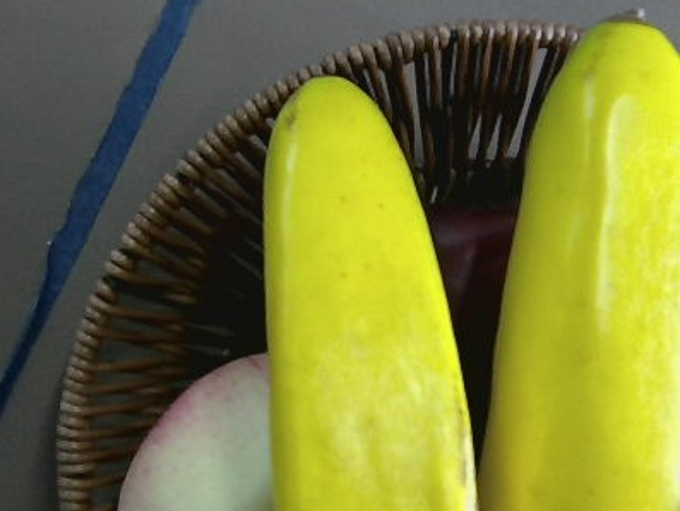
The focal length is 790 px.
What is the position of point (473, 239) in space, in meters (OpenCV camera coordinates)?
(0.032, -0.004, 0.193)

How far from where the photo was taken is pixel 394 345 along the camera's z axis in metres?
0.144

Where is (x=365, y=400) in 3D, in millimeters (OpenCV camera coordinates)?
(4, 25, 142)

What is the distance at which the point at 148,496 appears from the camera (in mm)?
179

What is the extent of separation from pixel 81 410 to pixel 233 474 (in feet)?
0.193

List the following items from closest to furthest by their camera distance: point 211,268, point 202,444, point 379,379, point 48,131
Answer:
point 379,379 → point 202,444 → point 211,268 → point 48,131

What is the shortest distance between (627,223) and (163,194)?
11.5 cm

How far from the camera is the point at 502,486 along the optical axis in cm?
15.7

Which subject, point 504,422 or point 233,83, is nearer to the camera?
point 504,422

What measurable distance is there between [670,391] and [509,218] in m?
0.059

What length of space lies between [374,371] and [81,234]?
14.3 centimetres

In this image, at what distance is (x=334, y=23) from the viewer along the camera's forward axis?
251 mm

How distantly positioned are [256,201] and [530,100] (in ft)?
0.268

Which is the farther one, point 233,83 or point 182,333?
point 233,83

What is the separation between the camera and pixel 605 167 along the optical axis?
0.511ft

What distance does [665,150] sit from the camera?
6.11 inches

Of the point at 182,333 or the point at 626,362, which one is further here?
the point at 182,333

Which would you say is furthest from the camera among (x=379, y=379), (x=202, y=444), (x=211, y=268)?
(x=211, y=268)

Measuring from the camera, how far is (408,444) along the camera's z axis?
14.0cm

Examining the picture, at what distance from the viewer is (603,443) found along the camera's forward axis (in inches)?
5.87

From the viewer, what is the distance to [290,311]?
0.151 m

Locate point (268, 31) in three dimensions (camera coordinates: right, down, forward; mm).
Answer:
(-23, -72, 250)
